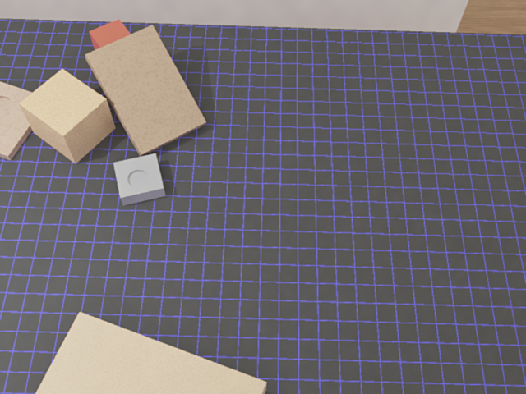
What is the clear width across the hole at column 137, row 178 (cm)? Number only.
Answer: 2.8
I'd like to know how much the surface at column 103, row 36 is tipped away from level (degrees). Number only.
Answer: 0
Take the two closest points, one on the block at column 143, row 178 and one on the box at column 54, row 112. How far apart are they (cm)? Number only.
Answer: 5.4
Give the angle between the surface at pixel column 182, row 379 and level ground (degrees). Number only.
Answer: 0
